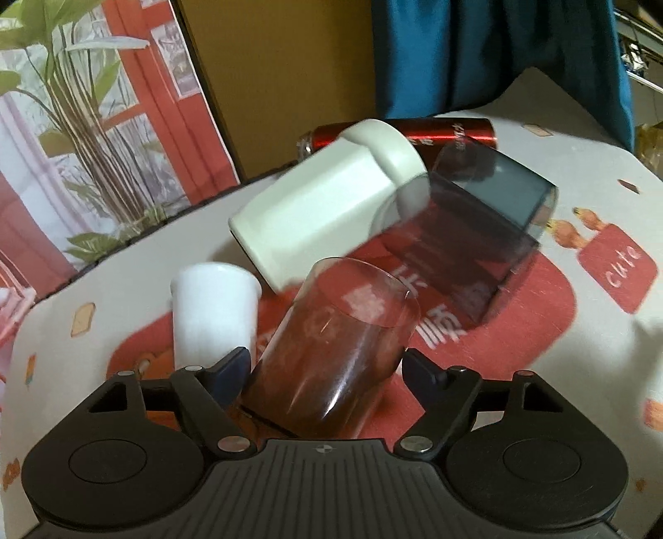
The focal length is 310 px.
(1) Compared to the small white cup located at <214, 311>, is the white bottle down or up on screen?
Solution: up
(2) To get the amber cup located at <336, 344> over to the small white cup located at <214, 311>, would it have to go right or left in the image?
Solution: left
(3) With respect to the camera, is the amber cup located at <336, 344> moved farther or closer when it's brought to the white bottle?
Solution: farther
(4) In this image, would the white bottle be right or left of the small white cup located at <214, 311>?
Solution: right
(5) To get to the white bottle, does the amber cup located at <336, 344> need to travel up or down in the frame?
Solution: up
